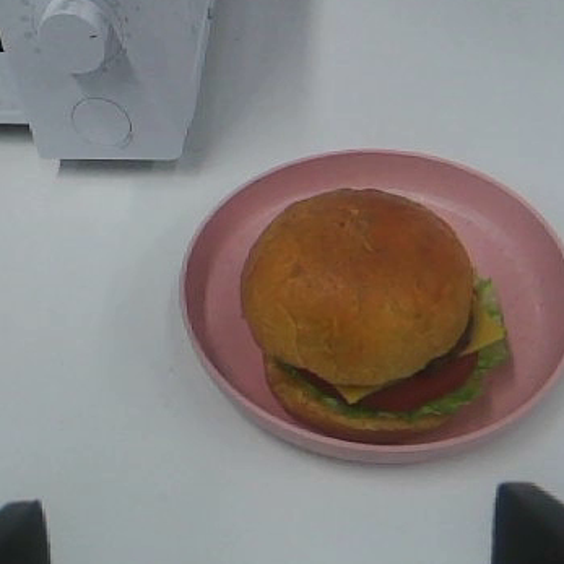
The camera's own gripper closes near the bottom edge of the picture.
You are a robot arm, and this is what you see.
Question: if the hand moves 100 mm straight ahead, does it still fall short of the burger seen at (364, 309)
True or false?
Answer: true

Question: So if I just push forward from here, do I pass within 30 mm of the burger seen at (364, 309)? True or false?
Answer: false

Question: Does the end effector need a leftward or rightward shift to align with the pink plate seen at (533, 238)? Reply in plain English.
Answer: It's right for the pink plate seen at (533, 238).

